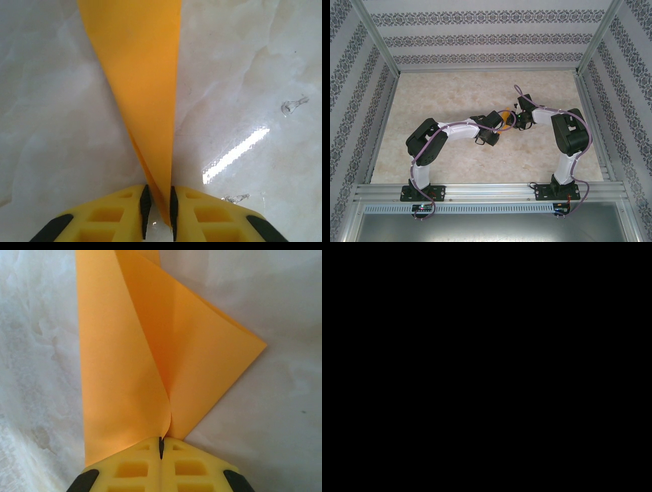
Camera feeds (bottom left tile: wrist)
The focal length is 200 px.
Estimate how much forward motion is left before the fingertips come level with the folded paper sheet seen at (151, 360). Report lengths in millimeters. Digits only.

9

